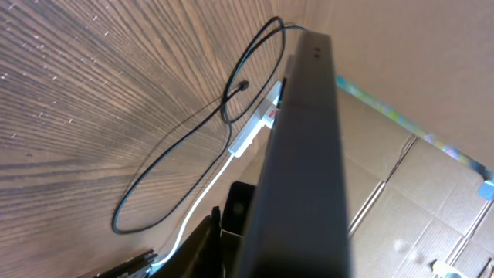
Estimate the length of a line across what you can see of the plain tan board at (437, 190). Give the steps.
Physical size ≈ 20.9 cm
Edges: (426, 209), (457, 161)
Apparent size = √((457 − 426)² + (209 − 161)²) = 57 px
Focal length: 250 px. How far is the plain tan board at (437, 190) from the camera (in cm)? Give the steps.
Distance = focal length × physical size ÷ apparent size = 250 × 20.9 ÷ 57 = 91.7 cm
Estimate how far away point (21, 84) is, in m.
0.141
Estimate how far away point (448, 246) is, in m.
0.861
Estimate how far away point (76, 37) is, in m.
0.151
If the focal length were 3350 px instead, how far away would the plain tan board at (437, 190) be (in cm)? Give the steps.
Distance = focal length × physical size ÷ apparent size = 3350 × 20.9 ÷ 57 = 1228.3 cm
